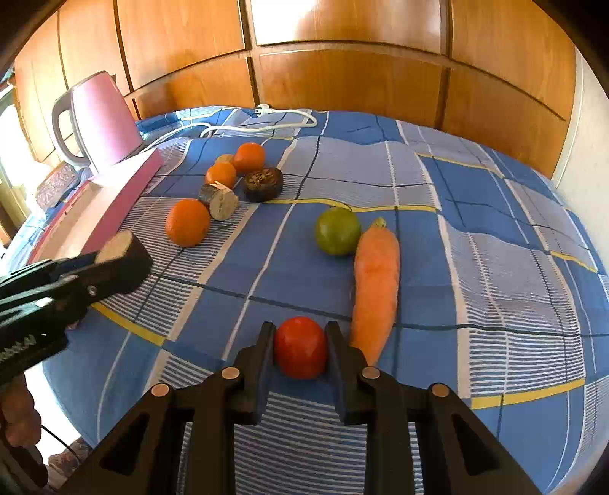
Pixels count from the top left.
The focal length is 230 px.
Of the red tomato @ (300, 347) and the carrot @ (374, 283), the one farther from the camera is the carrot.
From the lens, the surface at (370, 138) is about 287 millimeters away.
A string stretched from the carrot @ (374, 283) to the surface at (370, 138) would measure 260 millimeters.
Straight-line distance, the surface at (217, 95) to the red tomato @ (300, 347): 548 millimeters.
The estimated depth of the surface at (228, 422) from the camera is 56 millimeters.
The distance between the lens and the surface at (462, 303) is 124 millimeters.
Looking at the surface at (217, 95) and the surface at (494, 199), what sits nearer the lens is the surface at (494, 199).
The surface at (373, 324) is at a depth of 111 millimeters.
